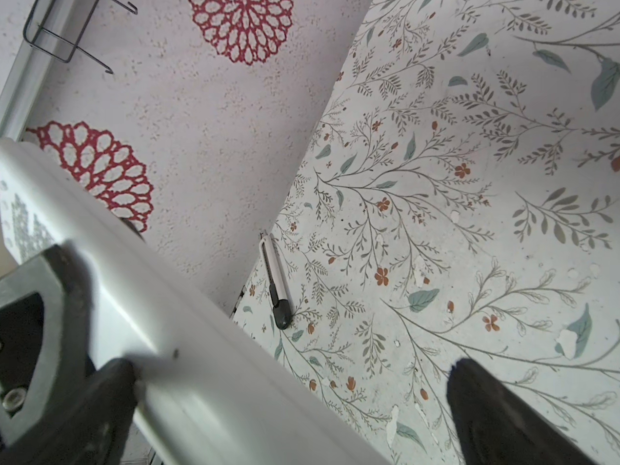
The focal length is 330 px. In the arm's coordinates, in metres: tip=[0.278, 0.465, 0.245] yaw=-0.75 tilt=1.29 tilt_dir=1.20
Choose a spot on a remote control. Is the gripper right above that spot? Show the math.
Remote control: pixel (143, 292)
Spot straight below the gripper: (290, 377)
Offset right in the image ≈ -0.012 m
Offset up in the image ≈ 0.017 m
Image right, in the arm's axes = (cos(yaw), sin(yaw)) = (cos(-0.75), sin(-0.75)) = (0.732, -0.682)
Image up, in the arm's axes = (-sin(yaw), cos(yaw)) = (0.682, 0.732)
Move = offset right * image right + offset up * image up = -0.012 * (0.732, -0.682) + 0.017 * (0.682, 0.732) = (0.003, 0.021) m
New position = tip + move = (0.278, 0.465) + (0.003, 0.021) = (0.281, 0.486) m
Distance to move = sqrt(0.003^2 + 0.021^2) = 0.021 m
Lined up (within 0.02 m)? 0.021 >= 0.02, so no
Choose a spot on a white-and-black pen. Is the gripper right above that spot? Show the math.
White-and-black pen: pixel (274, 280)
Spot straight below the gripper: (290, 377)
Offset right in the image ≈ -0.282 m
Offset up in the image ≈ 0.166 m
Image right, in the arm's axes = (cos(yaw), sin(yaw)) = (cos(-0.75), sin(-0.75)) = (0.732, -0.682)
Image up, in the arm's axes = (-sin(yaw), cos(yaw)) = (0.682, 0.732)
Move = offset right * image right + offset up * image up = -0.282 * (0.732, -0.682) + 0.166 * (0.682, 0.732) = (-0.093, 0.314) m
New position = tip + move = (0.278, 0.465) + (-0.093, 0.314) = (0.185, 0.779) m
Distance to move = sqrt((-0.093)^2 + 0.314^2) = 0.327 m
Lined up (within 0.02 m)? 0.327 >= 0.02, so no
